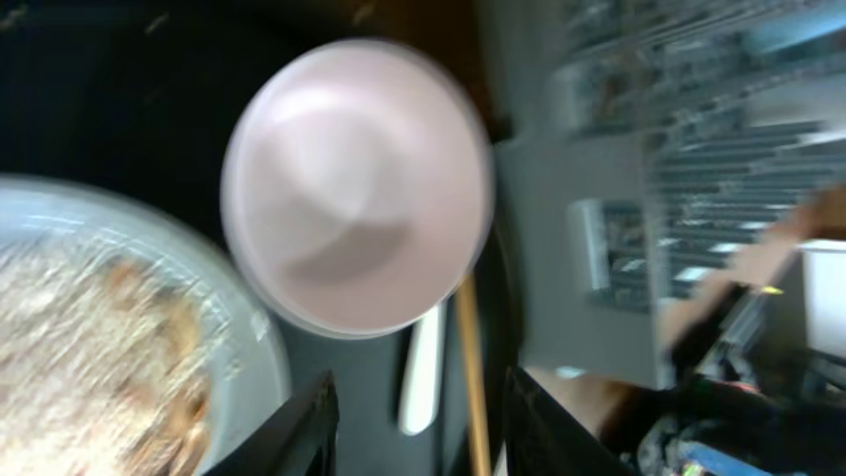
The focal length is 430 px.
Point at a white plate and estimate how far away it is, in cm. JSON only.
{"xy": [357, 184], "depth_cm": 22.2}
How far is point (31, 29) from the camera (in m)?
0.15
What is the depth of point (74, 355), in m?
0.15
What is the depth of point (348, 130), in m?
0.21
